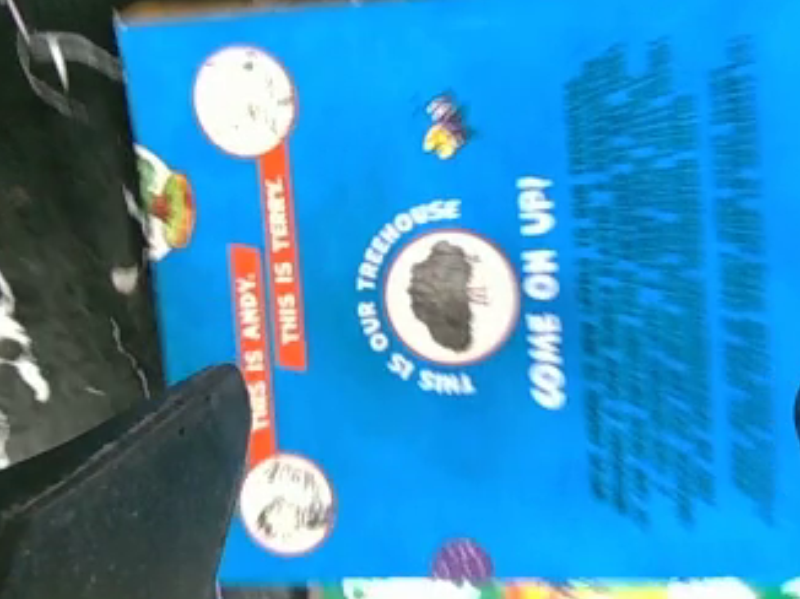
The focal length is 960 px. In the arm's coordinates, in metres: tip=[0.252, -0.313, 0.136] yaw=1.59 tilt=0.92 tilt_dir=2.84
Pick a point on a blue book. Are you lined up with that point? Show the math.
Blue book: at (526, 249)
Going straight down, the gripper lands at: (421, 355)
Error right in the picture ≈ 0.019 m
Error up in the picture ≈ 0.024 m
Picture right, in the arm's axes = (cos(yaw), sin(yaw)) = (cos(1.59), sin(1.59)) = (-0.019, 1.000)
Picture up, in the arm's axes = (-sin(yaw), cos(yaw)) = (-1.000, -0.019)
Move = error right × picture right + error up × picture up = 0.019 × (-0.019, 1.000) + 0.024 × (-1.000, -0.019) = (-0.024, 0.019) m
Goal = tip + move = (0.252, -0.313) + (-0.024, 0.019) = (0.228, -0.294) m
Distance to move = √((-0.024)² + 0.019²) = 0.031 m
Lined up (within 0.02 m)? 0.031 ≥ 0.02, so no
